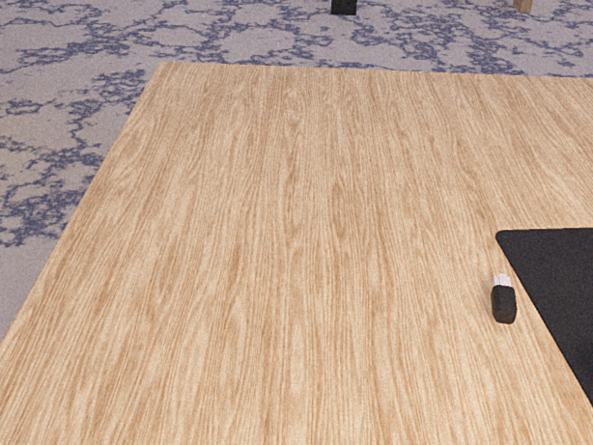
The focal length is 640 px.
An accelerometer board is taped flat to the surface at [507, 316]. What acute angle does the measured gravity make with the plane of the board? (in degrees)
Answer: about 2 deg
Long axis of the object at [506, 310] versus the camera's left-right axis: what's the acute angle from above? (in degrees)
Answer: about 79 deg
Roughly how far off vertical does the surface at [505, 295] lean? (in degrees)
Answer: about 90 deg
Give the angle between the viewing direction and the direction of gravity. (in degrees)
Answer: about 56 deg
